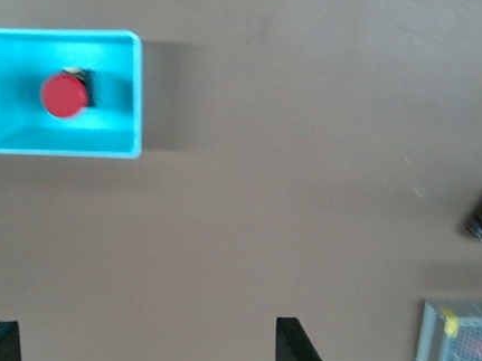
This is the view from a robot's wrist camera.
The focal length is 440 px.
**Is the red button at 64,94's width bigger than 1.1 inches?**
Yes

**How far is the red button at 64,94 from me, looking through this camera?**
14.5 inches

